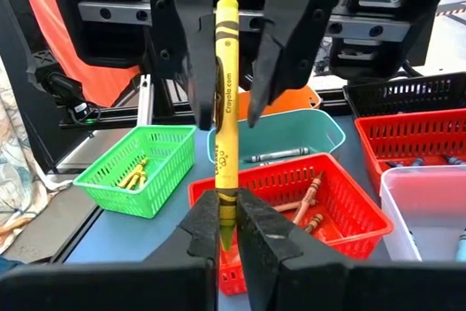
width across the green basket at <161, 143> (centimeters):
15
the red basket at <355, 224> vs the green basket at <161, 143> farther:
green basket
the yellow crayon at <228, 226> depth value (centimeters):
10
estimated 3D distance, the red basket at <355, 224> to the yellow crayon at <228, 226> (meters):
0.20
